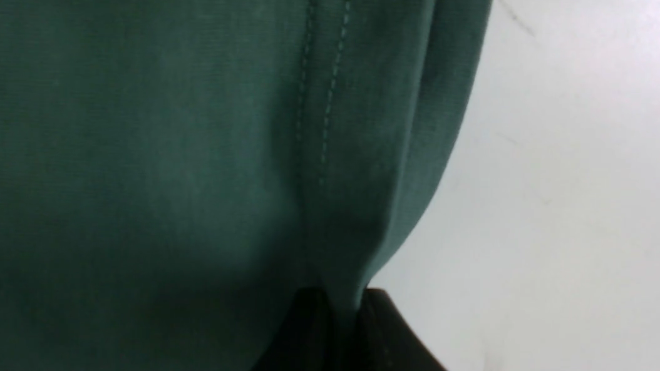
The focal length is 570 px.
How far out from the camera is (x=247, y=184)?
4.71 inches

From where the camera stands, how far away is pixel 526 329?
0.142 meters

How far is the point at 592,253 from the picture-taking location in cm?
13.6

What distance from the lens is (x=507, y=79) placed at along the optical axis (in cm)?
11.8

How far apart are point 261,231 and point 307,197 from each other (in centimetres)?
1.2

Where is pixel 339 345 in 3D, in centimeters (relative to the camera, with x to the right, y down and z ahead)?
(0.2, 3.0, 10.5)

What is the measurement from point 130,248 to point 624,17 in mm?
111

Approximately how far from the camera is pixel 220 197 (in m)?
0.118

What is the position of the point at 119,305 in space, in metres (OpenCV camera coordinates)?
(-0.046, 0.026, 0.123)

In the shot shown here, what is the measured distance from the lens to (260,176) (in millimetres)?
120

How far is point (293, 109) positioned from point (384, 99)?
19 millimetres

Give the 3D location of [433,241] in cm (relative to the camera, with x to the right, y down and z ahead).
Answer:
(2.3, 1.3, 12.9)

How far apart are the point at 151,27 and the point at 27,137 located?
0.032m

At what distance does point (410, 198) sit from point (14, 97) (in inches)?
3.20

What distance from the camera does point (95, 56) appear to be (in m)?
0.107

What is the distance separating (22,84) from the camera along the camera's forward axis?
10.7cm

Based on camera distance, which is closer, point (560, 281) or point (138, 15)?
point (138, 15)

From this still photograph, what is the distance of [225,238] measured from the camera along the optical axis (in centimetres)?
12.1
